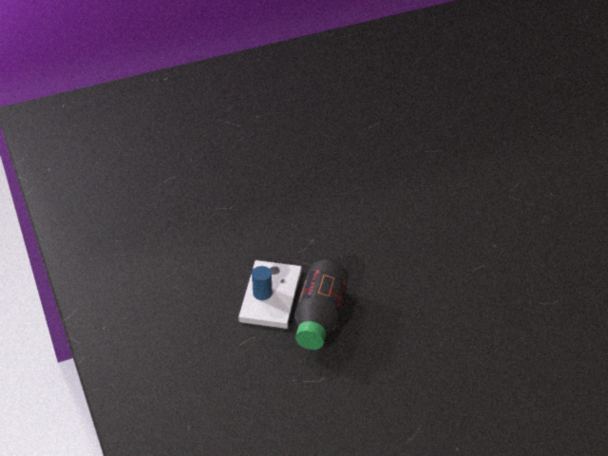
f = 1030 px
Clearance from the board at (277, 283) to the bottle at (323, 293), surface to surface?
0.5 inches.
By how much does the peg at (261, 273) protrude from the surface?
1.3 inches.
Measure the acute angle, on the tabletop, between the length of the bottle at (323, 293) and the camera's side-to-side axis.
77 deg.
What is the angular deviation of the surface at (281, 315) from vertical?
90 deg.
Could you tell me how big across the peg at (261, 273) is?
0.9 inches.
